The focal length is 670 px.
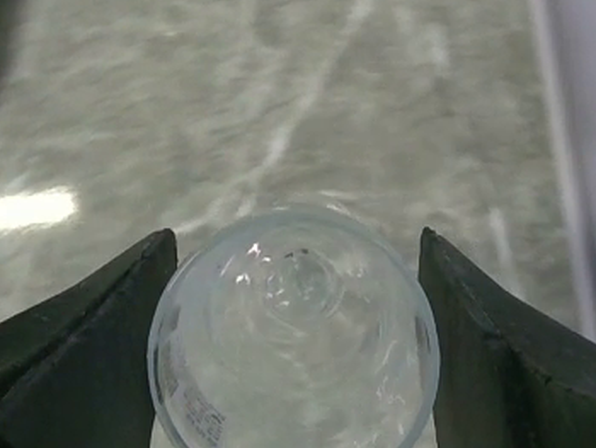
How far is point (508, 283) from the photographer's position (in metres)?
0.37

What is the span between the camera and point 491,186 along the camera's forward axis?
374 millimetres

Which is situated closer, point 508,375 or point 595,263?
point 508,375

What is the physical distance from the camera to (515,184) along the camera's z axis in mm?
375

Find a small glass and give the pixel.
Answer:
(293, 382)

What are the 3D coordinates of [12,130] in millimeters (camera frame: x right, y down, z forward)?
(-154, -51, 361)

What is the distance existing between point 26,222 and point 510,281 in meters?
0.27

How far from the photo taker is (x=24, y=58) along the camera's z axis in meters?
0.36

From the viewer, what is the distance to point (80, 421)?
0.305ft

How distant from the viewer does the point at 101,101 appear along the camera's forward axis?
36.4 centimetres

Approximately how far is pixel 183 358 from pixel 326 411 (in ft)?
0.09

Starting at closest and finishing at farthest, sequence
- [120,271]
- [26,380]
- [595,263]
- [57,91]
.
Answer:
[26,380]
[120,271]
[57,91]
[595,263]

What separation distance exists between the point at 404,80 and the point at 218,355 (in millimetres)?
275

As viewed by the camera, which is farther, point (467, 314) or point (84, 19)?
point (84, 19)

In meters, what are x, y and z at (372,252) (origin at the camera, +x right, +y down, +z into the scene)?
(0.015, 0.006, 0.135)

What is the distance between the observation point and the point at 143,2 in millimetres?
366

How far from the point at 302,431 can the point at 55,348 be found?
0.185 ft

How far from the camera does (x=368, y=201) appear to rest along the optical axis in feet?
1.22
